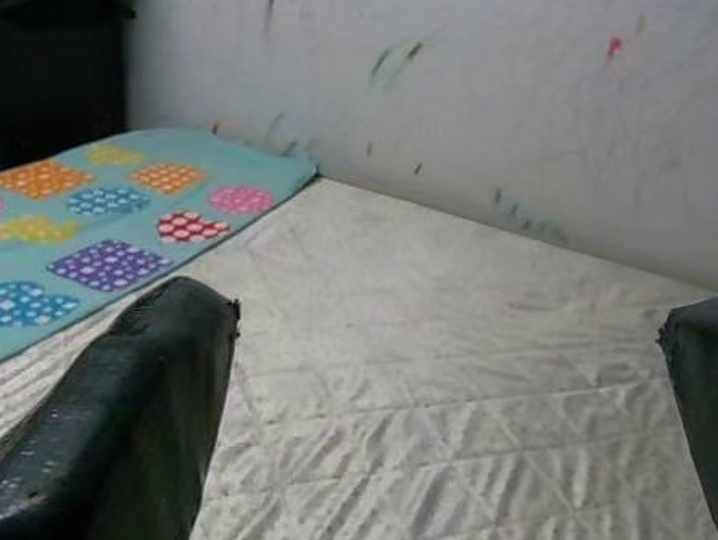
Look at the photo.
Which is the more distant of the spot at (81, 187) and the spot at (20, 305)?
I think the spot at (81, 187).
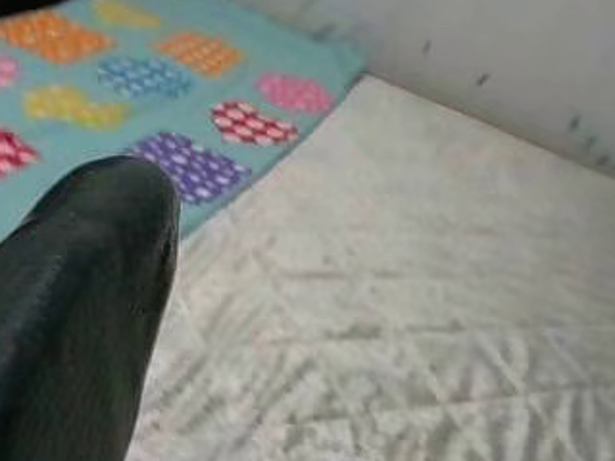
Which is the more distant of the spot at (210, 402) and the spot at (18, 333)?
I think the spot at (210, 402).
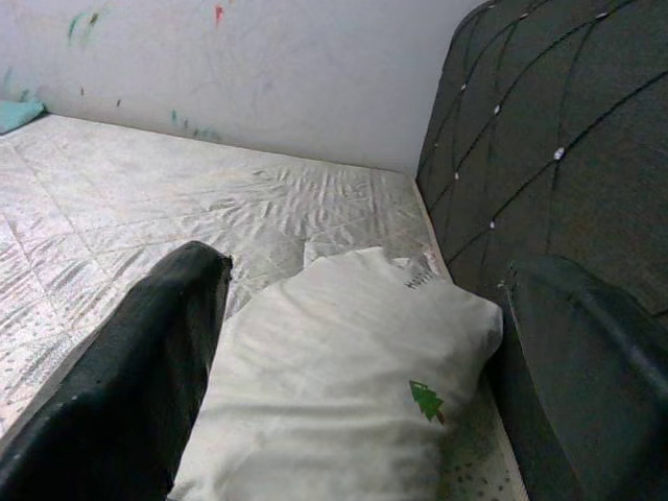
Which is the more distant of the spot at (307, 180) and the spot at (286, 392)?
I think the spot at (307, 180).
